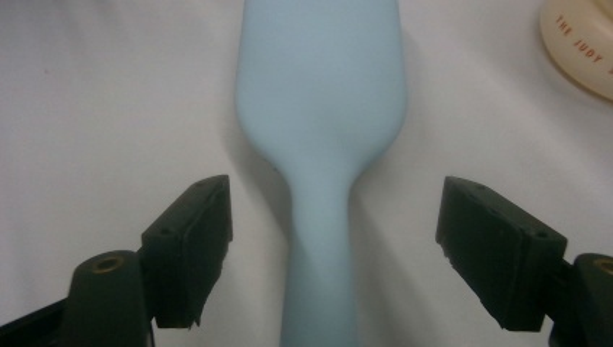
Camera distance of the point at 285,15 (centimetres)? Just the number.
12.7

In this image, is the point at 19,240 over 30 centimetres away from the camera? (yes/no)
no

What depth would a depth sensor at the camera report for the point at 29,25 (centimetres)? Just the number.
19.5

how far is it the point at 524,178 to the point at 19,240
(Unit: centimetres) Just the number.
23.4

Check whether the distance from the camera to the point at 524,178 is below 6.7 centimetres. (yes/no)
no

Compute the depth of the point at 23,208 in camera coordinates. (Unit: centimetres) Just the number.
14.4

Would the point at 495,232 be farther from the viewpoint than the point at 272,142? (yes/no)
no

